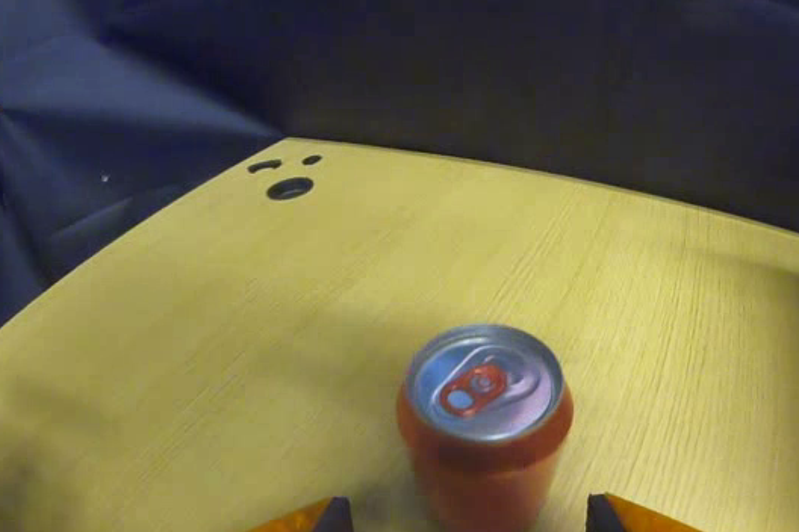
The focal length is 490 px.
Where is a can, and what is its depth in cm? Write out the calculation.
Pixel: (486, 398)
Opposite edges: (412, 457), (570, 405)
Size in the image = √((570 − 412)² + (457 − 405)²) = 166 px
Real size ≈ 5.3 cm
Distance from the camera = focal length × real size / size in the image = 490 × 5.3 / 166 = 15.6 cm
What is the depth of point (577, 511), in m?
0.224
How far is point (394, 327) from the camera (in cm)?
33.9
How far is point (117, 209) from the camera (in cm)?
64.5
